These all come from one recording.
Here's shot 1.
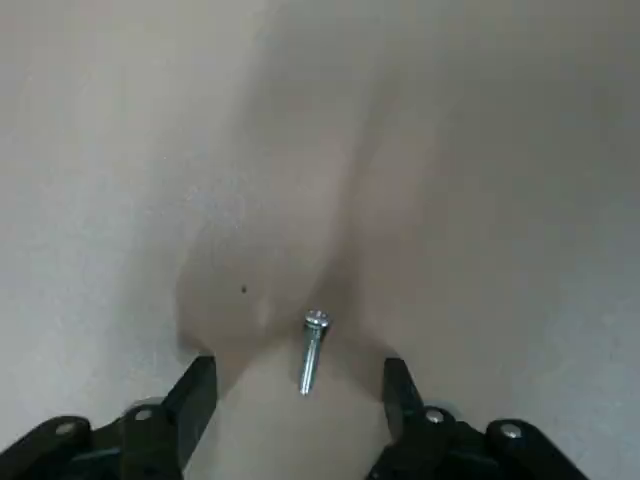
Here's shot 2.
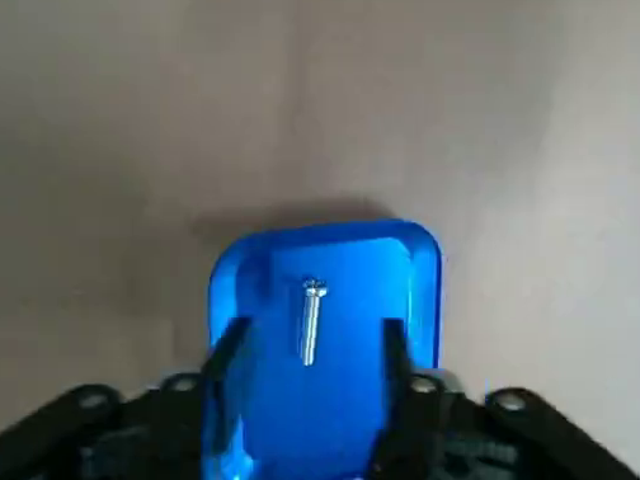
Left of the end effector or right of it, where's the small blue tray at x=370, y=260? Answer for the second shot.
For the small blue tray at x=370, y=260, it's right.
